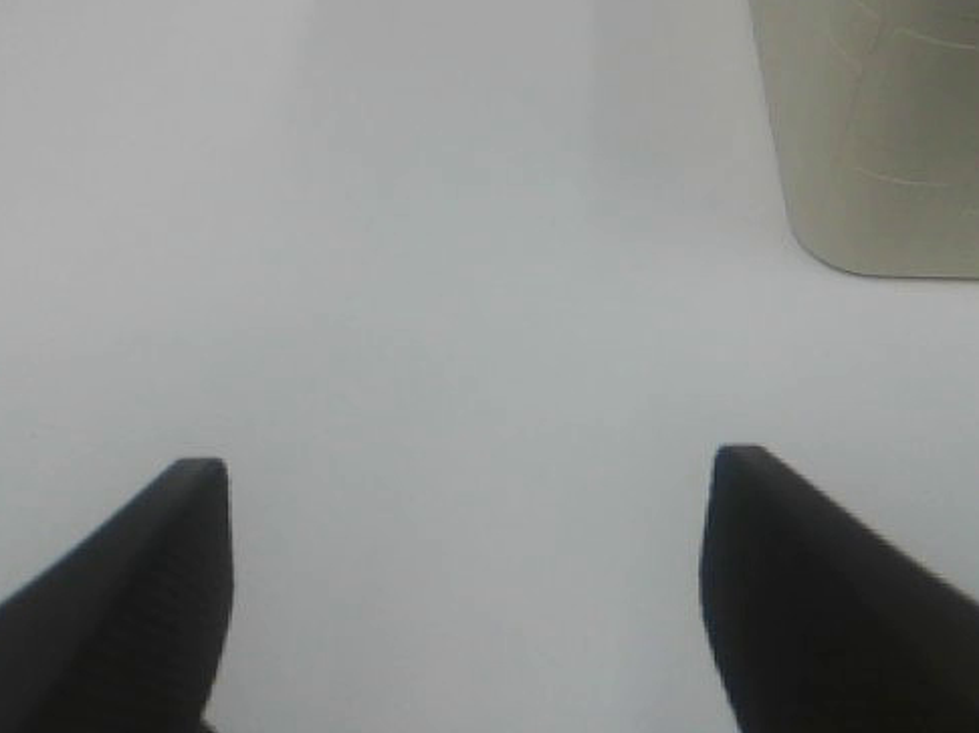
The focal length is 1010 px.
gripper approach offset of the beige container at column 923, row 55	22.4 cm
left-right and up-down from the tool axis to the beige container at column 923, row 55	15.3 cm right and 1.8 cm up
